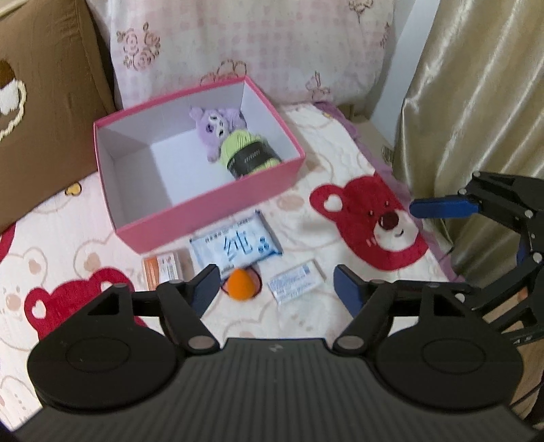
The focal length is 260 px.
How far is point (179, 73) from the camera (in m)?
0.361
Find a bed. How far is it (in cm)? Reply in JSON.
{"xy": [340, 163], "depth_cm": 50.9}
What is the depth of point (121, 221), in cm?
32.7
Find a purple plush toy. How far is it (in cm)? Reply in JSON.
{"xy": [217, 125], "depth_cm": 44.5}
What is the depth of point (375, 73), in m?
0.562
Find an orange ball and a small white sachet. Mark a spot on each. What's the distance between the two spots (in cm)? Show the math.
Orange ball: at (241, 283), depth ≈ 35.1 cm
Small white sachet: at (296, 281), depth ≈ 37.9 cm
Gap in the image plane ≈ 8.1 cm
Depth gap = 37.9 - 35.1 = 2.8 cm
Total distance = √(gap in the image plane² + depth gap²) = √(8.1² + 2.8²) = 8.6 cm
